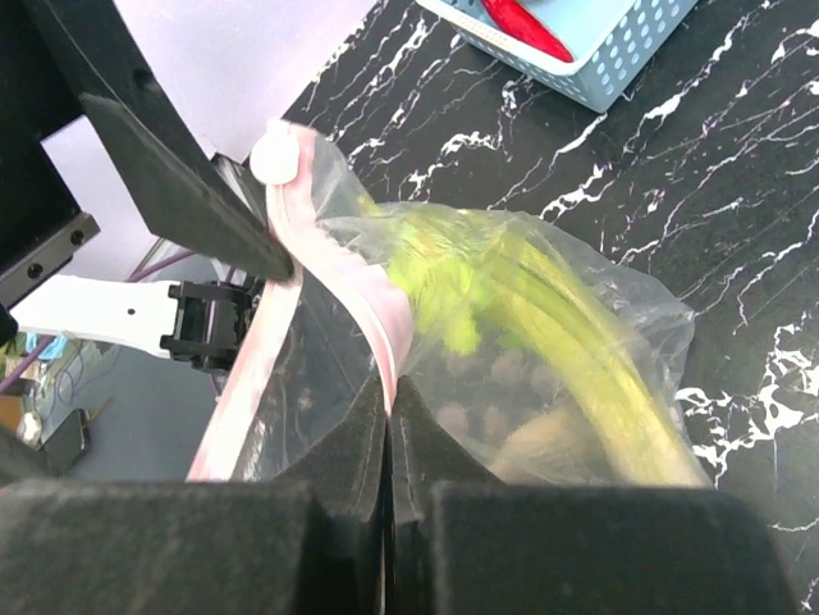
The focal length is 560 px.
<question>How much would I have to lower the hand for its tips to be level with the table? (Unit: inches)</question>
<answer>Approx. 12.4 inches.</answer>
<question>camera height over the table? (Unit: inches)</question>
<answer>Approx. 17.2 inches.</answer>
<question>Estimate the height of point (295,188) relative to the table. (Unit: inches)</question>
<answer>Approx. 12.7 inches.</answer>
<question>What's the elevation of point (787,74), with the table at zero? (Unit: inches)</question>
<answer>Approx. 0.0 inches.</answer>
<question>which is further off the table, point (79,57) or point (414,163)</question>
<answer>Point (79,57).</answer>
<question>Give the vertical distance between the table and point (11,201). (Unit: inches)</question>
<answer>Approx. 14.5 inches.</answer>
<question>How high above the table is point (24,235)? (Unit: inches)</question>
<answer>Approx. 14.2 inches.</answer>
